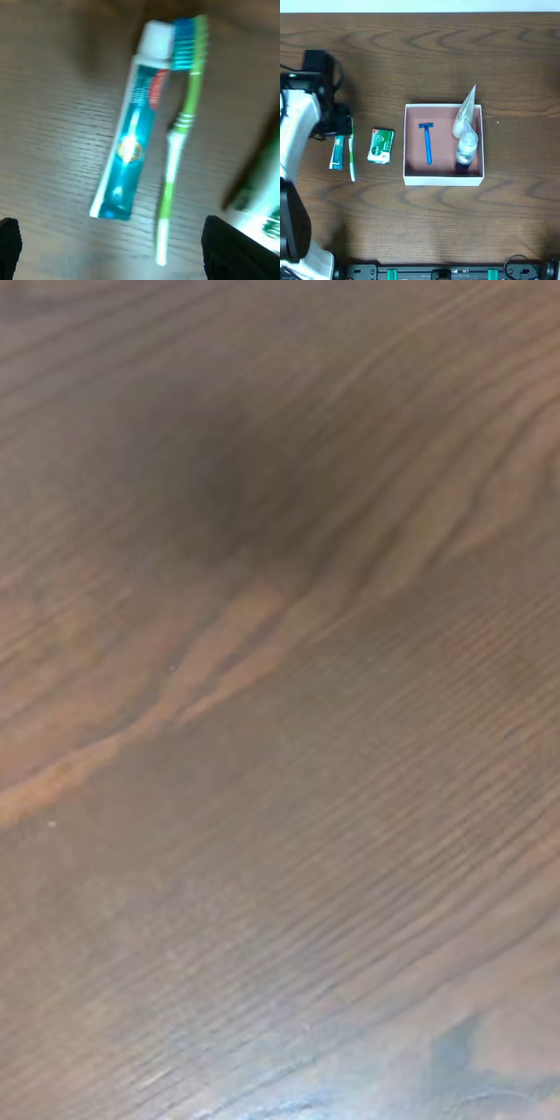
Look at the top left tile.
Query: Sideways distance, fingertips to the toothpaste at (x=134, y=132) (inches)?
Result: My estimate is 0.8 inches to the right.
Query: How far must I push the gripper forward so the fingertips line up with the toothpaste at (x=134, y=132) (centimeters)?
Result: 7.6 centimeters.
